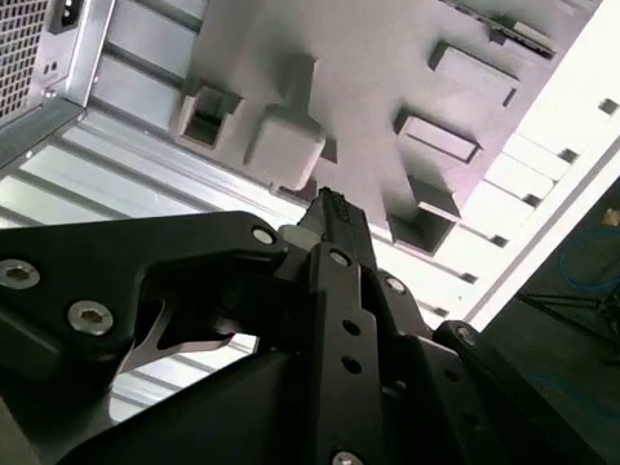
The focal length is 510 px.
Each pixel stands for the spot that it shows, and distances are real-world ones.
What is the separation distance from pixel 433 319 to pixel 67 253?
1.296 feet

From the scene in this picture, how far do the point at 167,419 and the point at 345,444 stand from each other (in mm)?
24

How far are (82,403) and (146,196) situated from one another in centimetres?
33.5

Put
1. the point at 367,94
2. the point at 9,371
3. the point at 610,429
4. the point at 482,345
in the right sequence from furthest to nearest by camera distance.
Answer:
the point at 610,429 > the point at 367,94 > the point at 482,345 > the point at 9,371

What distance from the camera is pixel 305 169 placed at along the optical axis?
223mm

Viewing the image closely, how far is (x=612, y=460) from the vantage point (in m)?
1.75

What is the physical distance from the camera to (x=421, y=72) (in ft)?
1.11

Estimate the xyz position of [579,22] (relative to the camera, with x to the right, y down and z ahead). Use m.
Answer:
(0.166, -0.129, 0.322)

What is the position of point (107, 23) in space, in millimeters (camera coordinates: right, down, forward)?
(-128, -132, 325)

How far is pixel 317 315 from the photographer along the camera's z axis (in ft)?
0.32

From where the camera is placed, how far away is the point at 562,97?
0.35 meters

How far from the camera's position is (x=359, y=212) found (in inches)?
6.53

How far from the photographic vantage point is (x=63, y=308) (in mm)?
73

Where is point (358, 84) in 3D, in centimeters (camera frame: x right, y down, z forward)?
(3.2, -9.7, 34.2)

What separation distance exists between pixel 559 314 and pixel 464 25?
1.11m

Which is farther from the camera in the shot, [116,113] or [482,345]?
[116,113]

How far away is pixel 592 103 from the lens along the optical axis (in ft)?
1.16

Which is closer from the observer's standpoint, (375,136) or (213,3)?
(213,3)

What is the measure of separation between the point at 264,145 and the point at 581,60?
0.24 metres

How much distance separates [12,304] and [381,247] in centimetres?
35.5

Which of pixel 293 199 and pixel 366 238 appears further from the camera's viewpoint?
pixel 293 199

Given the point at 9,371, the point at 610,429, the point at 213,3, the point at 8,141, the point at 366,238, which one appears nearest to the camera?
the point at 9,371

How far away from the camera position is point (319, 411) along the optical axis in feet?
0.24
